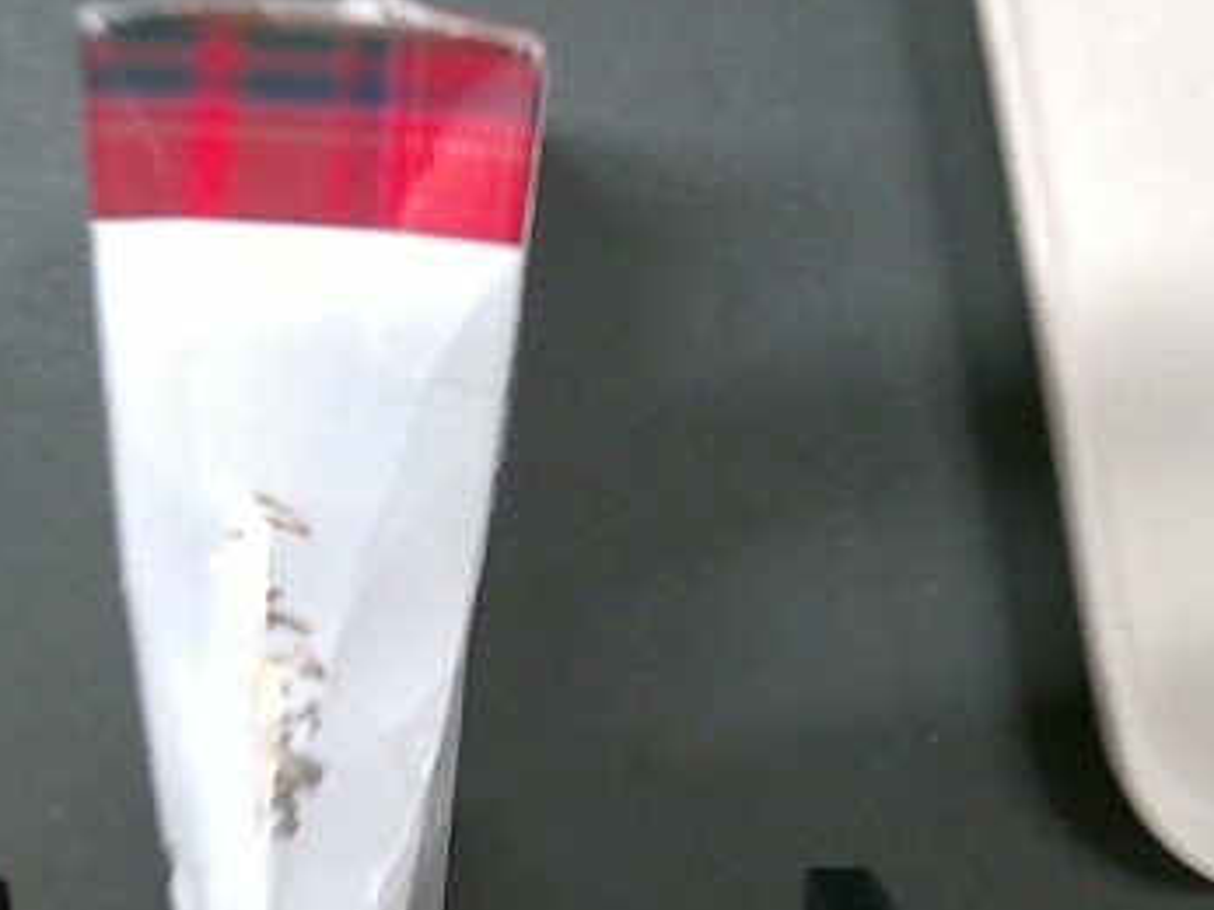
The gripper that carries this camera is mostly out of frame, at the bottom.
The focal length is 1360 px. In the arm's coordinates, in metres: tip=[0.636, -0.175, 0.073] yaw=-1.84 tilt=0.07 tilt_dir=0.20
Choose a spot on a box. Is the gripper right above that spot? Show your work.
Box: at (295, 540)
Spot straight below the gripper: (398, 886)
Error right in the image ~ -0.003 m
Error up in the image ~ 0.051 m
Image right, in the arm's axes = (cos(yaw), sin(yaw)) = (cos(-1.84), sin(-1.84)) = (-0.266, -0.964)
Image up, in the arm's axes = (-sin(yaw), cos(yaw)) = (0.964, -0.266)
Move = error right * image right + error up * image up = -0.003 * (-0.266, -0.964) + 0.051 * (0.964, -0.266) = (0.050, -0.011) m
Goal = tip + move = (0.636, -0.175) + (0.050, -0.011) = (0.686, -0.186) m
Distance to move = sqrt(0.050**2 + (-0.011)**2) = 0.051 m
Lined up (within 0.02 m)? 0.051 >= 0.02, so no
